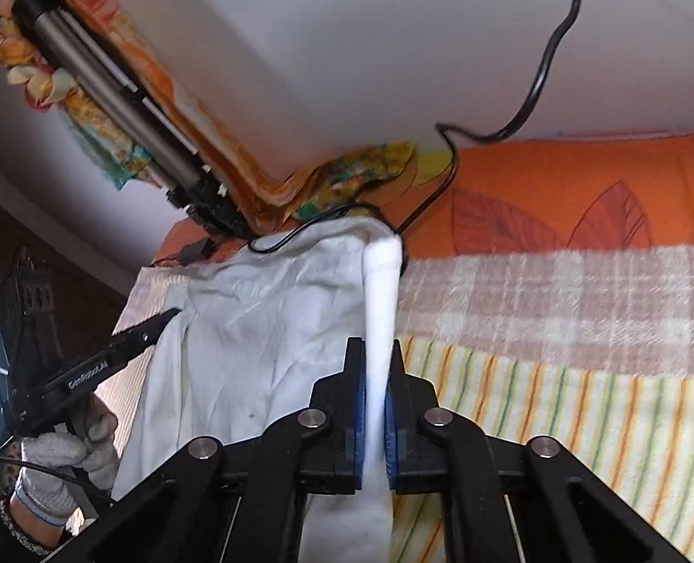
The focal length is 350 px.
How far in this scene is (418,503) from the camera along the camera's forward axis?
10.8 centimetres

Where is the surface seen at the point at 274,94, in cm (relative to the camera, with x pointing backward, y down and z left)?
(-21.2, -12.8, 5.2)

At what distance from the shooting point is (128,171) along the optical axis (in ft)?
0.74

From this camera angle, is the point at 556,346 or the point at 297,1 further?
the point at 297,1

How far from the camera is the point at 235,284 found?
0.774 ft

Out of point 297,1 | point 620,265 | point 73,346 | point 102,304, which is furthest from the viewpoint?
point 102,304

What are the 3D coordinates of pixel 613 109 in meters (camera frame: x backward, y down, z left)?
(-0.125, -0.088, -0.139)

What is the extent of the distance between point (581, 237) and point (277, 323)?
6.39 inches

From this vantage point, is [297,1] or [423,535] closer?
[423,535]

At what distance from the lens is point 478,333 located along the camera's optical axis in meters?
0.14

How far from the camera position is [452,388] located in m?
0.13

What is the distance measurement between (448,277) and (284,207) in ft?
0.50

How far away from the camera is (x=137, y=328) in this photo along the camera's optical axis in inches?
8.74

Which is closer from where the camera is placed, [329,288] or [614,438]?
[614,438]

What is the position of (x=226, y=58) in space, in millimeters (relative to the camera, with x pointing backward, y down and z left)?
(-191, -149, 84)

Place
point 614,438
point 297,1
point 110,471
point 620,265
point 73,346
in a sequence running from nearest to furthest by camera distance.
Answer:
point 614,438, point 620,265, point 297,1, point 110,471, point 73,346

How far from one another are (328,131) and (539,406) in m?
0.21

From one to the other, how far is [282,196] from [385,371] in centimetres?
19.5

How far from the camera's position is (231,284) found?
238 mm

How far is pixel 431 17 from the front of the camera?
0.425 feet

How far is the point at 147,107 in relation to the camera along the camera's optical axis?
0.633 ft

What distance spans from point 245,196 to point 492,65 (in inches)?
7.59

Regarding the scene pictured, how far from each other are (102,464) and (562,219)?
0.35 meters
